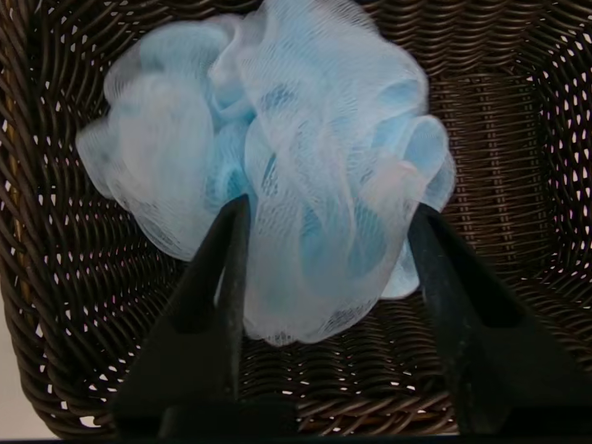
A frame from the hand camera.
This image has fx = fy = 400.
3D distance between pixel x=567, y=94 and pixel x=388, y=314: 16.6 cm
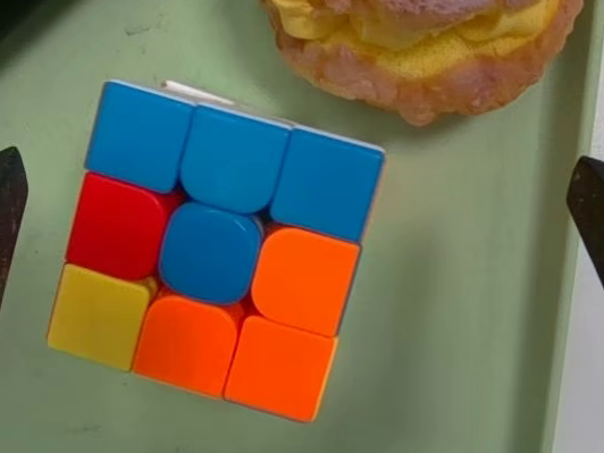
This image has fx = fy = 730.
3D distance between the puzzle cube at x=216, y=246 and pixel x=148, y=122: 2.7 cm
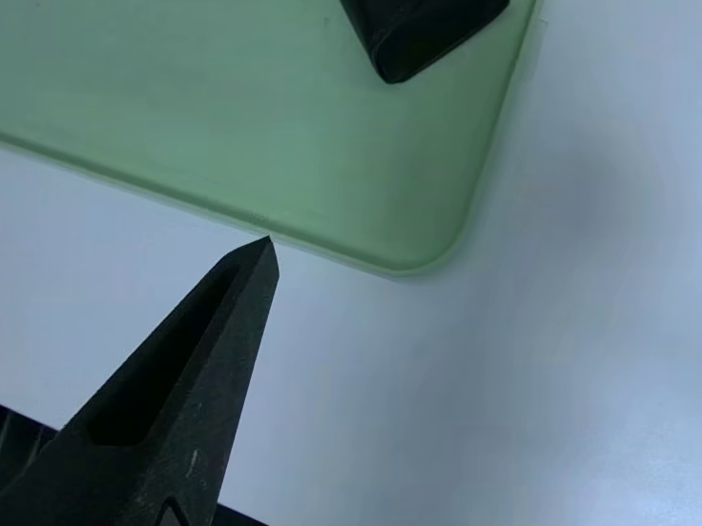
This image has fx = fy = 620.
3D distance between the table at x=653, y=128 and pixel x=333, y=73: 16.3 cm
